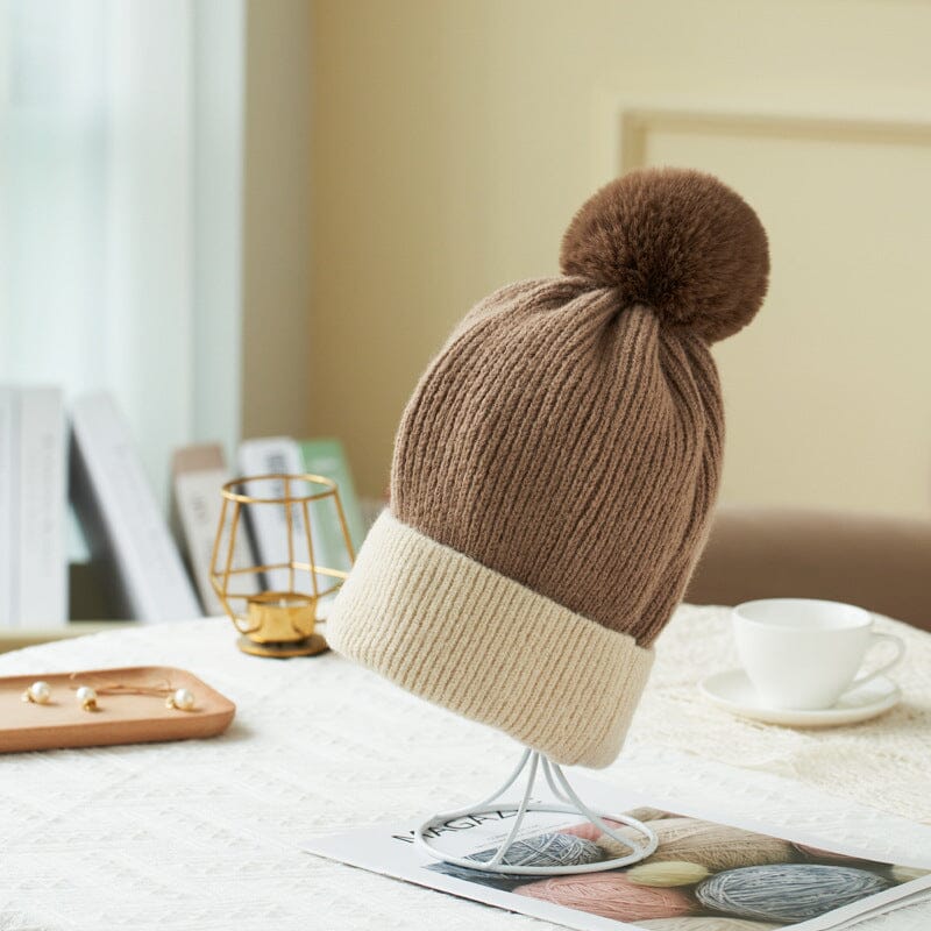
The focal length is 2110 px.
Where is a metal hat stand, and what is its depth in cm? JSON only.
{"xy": [526, 804], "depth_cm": 128.6}
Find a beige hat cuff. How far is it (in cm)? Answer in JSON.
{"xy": [487, 646], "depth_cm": 119.7}
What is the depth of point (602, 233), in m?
1.247
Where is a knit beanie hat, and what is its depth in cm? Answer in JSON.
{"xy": [560, 471], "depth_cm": 118.6}
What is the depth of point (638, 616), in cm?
123.9
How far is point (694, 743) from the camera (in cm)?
153.3
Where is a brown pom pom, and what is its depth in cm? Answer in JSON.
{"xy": [674, 248], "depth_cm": 122.6}
